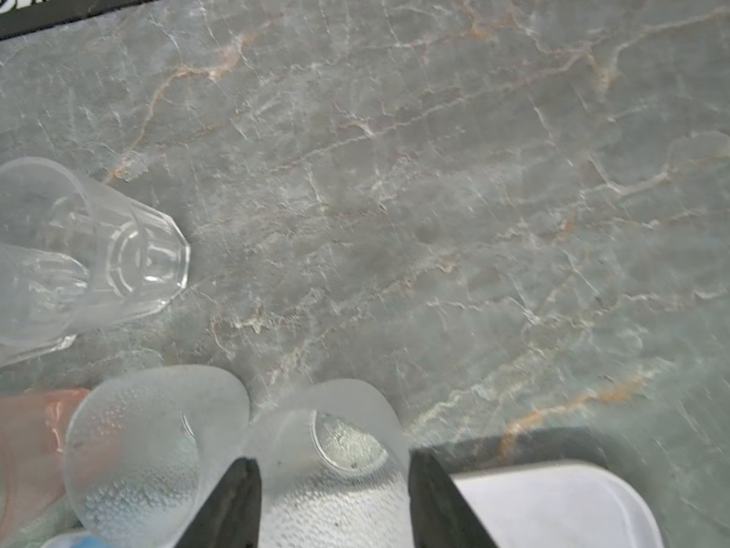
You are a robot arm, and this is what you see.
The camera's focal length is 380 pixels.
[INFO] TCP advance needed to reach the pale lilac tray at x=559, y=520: 59 mm
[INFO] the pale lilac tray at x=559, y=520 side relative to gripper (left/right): Right
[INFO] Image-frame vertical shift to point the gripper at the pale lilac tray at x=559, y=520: Down
